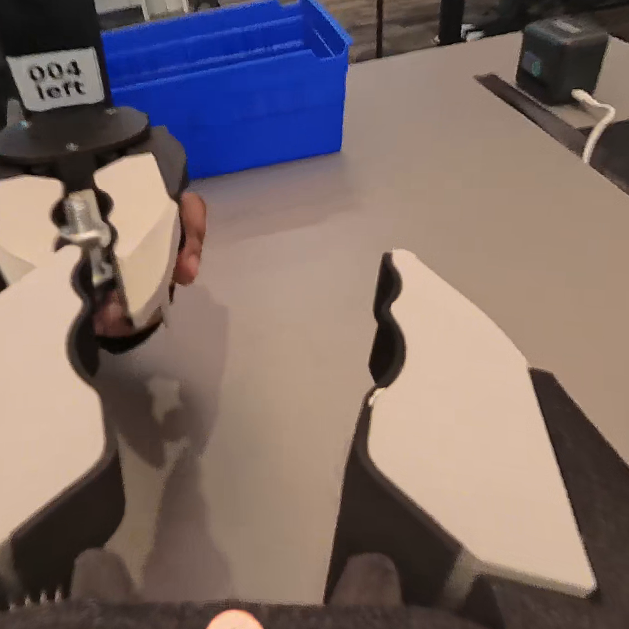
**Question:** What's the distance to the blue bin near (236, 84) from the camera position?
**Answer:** ~16.8 inches

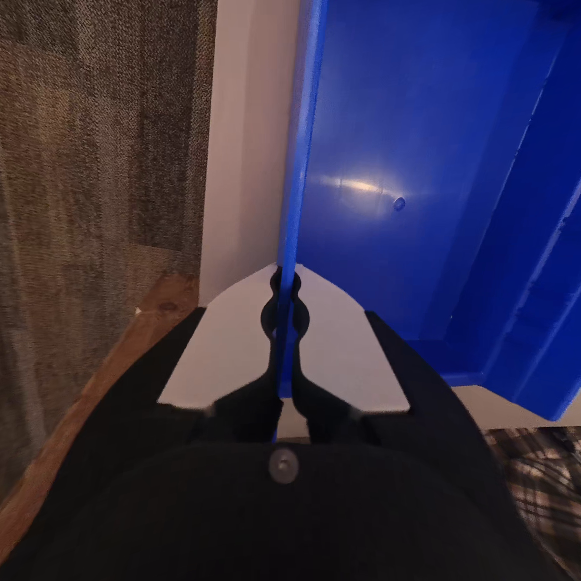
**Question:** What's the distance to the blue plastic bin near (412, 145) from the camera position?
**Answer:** ~7.4 inches

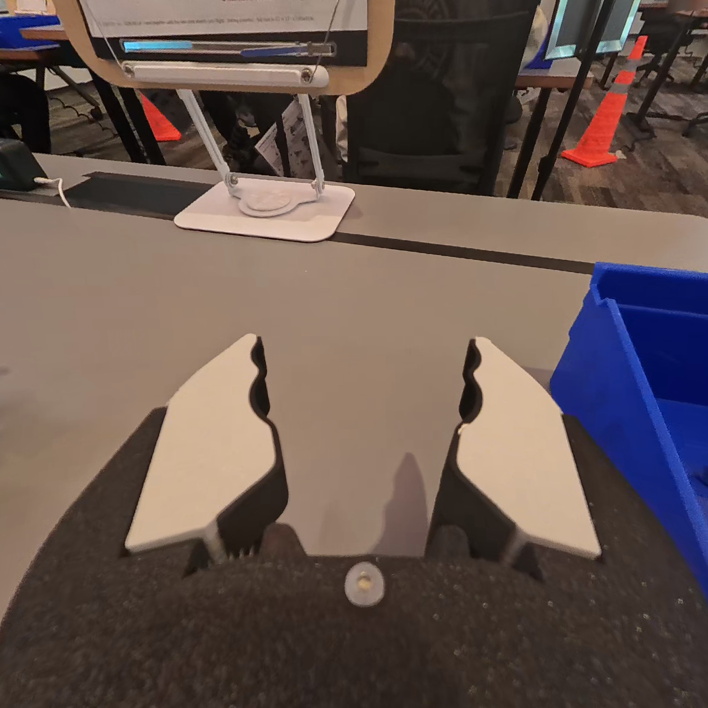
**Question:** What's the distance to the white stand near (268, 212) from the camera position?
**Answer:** ~18.0 inches

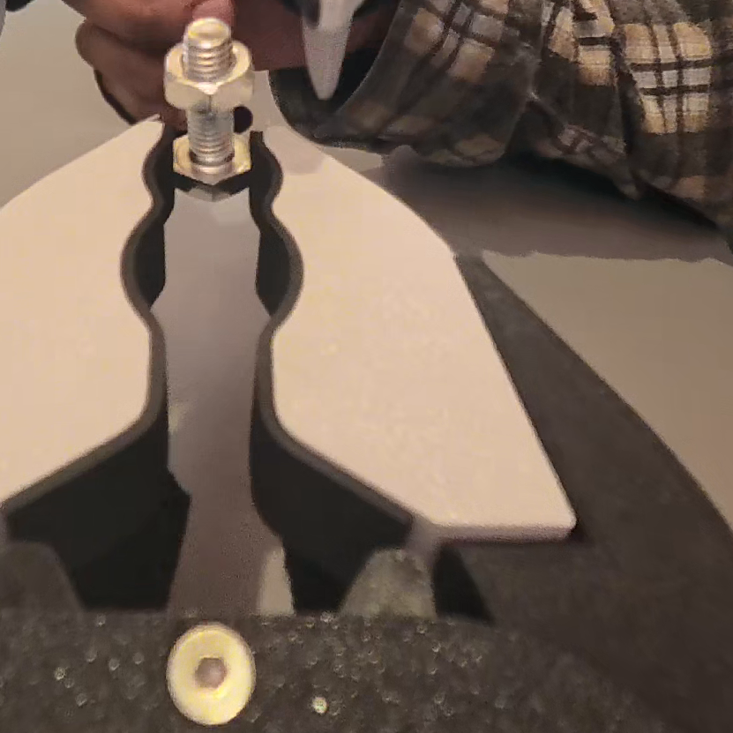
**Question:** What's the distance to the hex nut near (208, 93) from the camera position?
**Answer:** ~3.8 inches

